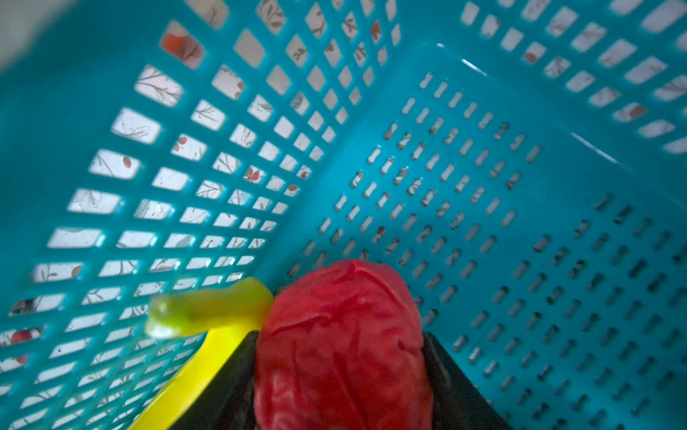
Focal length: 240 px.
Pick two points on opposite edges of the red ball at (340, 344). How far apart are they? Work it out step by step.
Physical span ≈ 5.2 cm
Edges: (257, 344), (422, 344)
Span in the image = 422 − 257 = 165 px
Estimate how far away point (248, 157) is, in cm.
8.8
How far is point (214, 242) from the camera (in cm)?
10.3
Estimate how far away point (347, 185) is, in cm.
13.4
